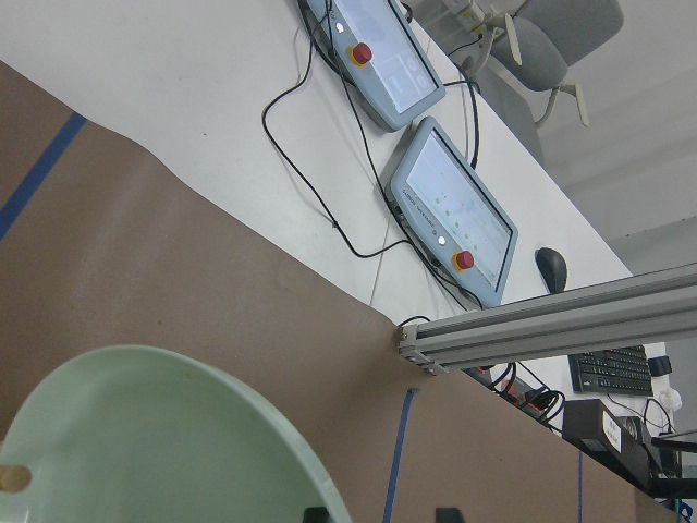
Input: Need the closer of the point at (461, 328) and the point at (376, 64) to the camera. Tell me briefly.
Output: It's the point at (461, 328).
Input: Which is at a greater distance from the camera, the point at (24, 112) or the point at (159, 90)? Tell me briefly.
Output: That would be the point at (159, 90).
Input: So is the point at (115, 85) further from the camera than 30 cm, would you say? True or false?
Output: True
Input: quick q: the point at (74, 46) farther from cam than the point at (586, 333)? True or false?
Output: True
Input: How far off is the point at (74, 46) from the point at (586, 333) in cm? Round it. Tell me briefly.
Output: roughly 55 cm
